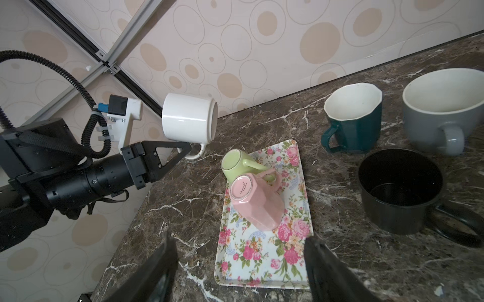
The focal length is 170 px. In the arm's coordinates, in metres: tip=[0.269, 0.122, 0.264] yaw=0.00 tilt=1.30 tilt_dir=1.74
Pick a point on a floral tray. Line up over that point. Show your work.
Floral tray: at (259, 259)
Spot straight below the gripper: (335, 300)
Gap right in the image ≈ -0.116 m
Gap up in the image ≈ 0.063 m
Image right, in the arm's axes = (cos(yaw), sin(yaw)) = (cos(0.00), sin(0.00)) = (1.000, 0.000)
Image up, in the arm's axes = (-sin(yaw), cos(yaw)) = (0.000, 1.000)
Move = gap right × image right + gap up × image up = -0.116 × (1.000, 0.000) + 0.063 × (0.000, 1.000) = (-0.116, 0.063) m
Goal = tip + move = (0.269, 0.122) + (-0.116, 0.063) = (0.153, 0.185) m
Length of the move = √((-0.116)² + 0.063²) = 0.132 m
Lined up before moving (within 0.02 m)? 0.132 ≥ 0.02, so no
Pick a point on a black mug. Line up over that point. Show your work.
Black mug: at (400, 179)
Spot straight below the gripper: (335, 300)
Gap right in the image ≈ 0.147 m
Gap up in the image ≈ 0.124 m
Image right, in the arm's axes = (cos(yaw), sin(yaw)) = (cos(0.00), sin(0.00)) = (1.000, 0.000)
Image up, in the arm's axes = (-sin(yaw), cos(yaw)) = (0.000, 1.000)
Move = gap right × image right + gap up × image up = 0.147 × (1.000, 0.000) + 0.124 × (0.000, 1.000) = (0.147, 0.124) m
Goal = tip + move = (0.269, 0.122) + (0.147, 0.124) = (0.416, 0.246) m
Length of the move = √(0.147² + 0.124²) = 0.192 m
Lined up before moving (within 0.02 m)? 0.192 ≥ 0.02, so no
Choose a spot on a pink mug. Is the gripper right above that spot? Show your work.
Pink mug: at (258, 202)
Spot straight below the gripper: (335, 300)
Gap right in the image ≈ -0.066 m
Gap up in the image ≈ 0.118 m
Image right, in the arm's axes = (cos(yaw), sin(yaw)) = (cos(0.00), sin(0.00)) = (1.000, 0.000)
Image up, in the arm's axes = (-sin(yaw), cos(yaw)) = (0.000, 1.000)
Move = gap right × image right + gap up × image up = -0.066 × (1.000, 0.000) + 0.118 × (0.000, 1.000) = (-0.066, 0.118) m
Goal = tip + move = (0.269, 0.122) + (-0.066, 0.118) = (0.203, 0.240) m
Length of the move = √((-0.066)² + 0.118²) = 0.135 m
Lined up (within 0.02 m)? 0.135 ≥ 0.02, so no
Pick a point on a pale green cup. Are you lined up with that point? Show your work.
Pale green cup: at (239, 164)
Spot straight below the gripper: (335, 300)
Gap right in the image ≈ -0.098 m
Gap up in the image ≈ 0.208 m
Image right, in the arm's axes = (cos(yaw), sin(yaw)) = (cos(0.00), sin(0.00)) = (1.000, 0.000)
Image up, in the arm's axes = (-sin(yaw), cos(yaw)) = (0.000, 1.000)
Move = gap right × image right + gap up × image up = -0.098 × (1.000, 0.000) + 0.208 × (0.000, 1.000) = (-0.098, 0.208) m
Goal = tip + move = (0.269, 0.122) + (-0.098, 0.208) = (0.171, 0.330) m
Length of the move = √((-0.098)² + 0.208²) = 0.230 m
Lined up (within 0.02 m)? 0.230 ≥ 0.02, so no
